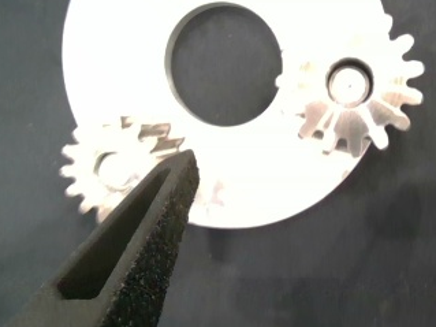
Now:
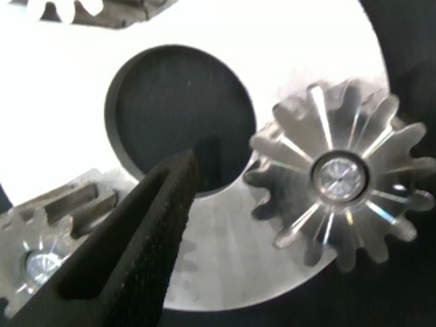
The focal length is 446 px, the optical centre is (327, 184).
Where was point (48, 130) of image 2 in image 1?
[118, 73]
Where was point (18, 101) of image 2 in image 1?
[97, 50]
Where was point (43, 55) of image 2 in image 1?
[119, 13]
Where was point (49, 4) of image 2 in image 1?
out of view
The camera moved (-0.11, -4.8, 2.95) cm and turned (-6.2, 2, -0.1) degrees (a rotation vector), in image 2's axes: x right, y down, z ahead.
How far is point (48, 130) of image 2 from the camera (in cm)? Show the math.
Same point in image 1: (118, 73)
Lens distortion: small
With the camera's turn undone = (118, 73) rotated by (6.2, -2, 0.1) degrees = (91, 17)
Parallax in y = 17 - 130 = -113 px
Pixels from centre = 17 - 184 = -167 px
Depth = (focal length * move down - pixels from centre * move ahead) / parallax = (446 * (-4.8) - (-167) * 2.95) / (-113) = (-2140.8 - (-492.65)) / (-113) = -1648.15 / (-113) = 14.6 cm
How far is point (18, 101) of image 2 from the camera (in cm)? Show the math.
Same point in image 1: (97, 50)
Lens distortion: small
With the camera's turn undone = (97, 50) rotated by (6.2, -2, 0.1) degrees = (67, -8)
Parallax in y = -8 - 101 = -109 px
Pixels from centre = -8 - 184 = -192 px
Depth = (focal length * move down - pixels from centre * move ahead) / parallax = (446 * (-4.8) - (-192) * 2.95) / (-109) = (-2140.8 - (-566.4)) / (-109) = -1574.4 / (-109) = 14.4 cm
